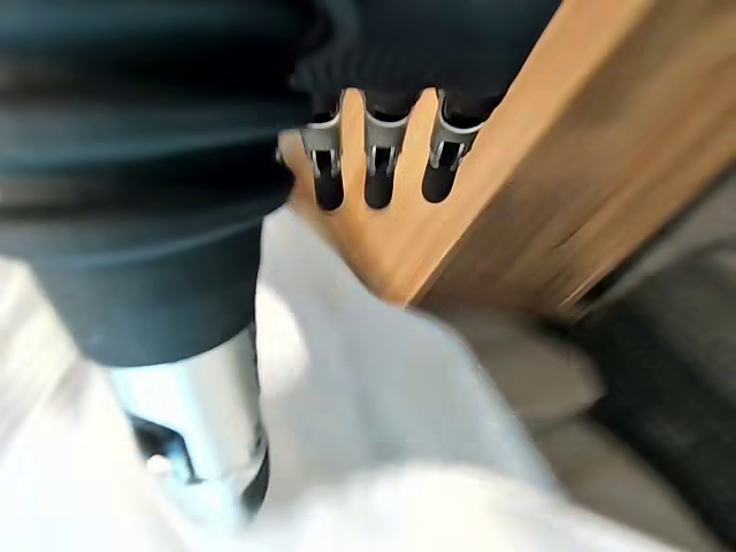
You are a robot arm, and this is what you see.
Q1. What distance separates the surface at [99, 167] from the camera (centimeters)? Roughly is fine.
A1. The depth is 5 centimeters.

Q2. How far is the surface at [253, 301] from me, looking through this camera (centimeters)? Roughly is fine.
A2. 8 centimeters from the camera.

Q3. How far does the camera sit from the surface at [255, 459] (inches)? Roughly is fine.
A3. 4 inches or so.

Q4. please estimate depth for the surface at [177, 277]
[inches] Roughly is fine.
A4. 2 inches, roughly.

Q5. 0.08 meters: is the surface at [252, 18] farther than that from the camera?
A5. nope

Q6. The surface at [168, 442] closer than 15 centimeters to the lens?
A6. yep

